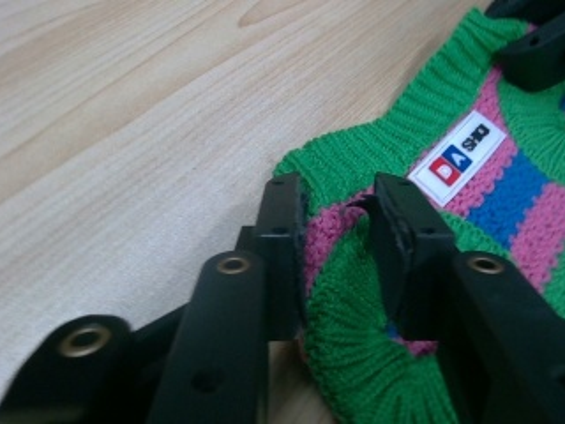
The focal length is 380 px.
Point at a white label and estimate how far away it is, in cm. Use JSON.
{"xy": [463, 152], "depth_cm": 11.5}
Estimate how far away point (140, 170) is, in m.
0.115
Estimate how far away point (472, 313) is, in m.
0.061
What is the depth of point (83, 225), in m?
0.105
